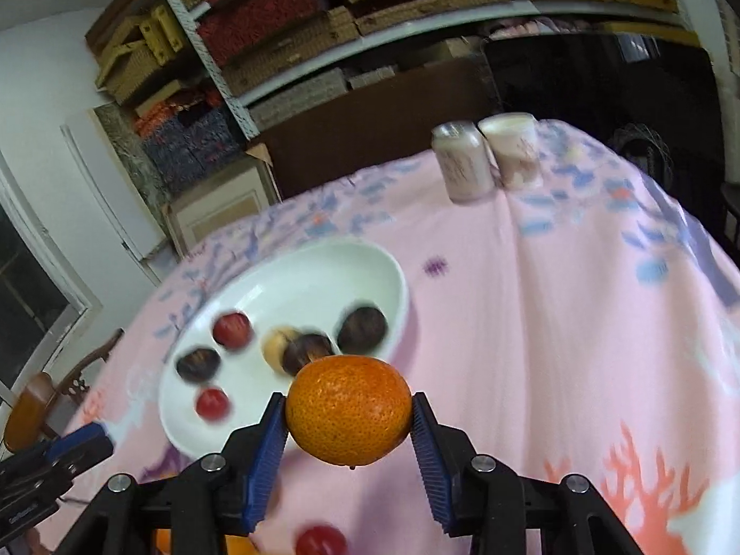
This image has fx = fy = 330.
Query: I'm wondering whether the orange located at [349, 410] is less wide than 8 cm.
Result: yes
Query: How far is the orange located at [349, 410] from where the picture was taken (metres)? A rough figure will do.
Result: roughly 0.10 m
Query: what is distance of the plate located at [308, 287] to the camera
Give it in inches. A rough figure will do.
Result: roughly 14 in
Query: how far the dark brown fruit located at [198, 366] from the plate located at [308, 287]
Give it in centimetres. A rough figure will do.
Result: roughly 14 cm
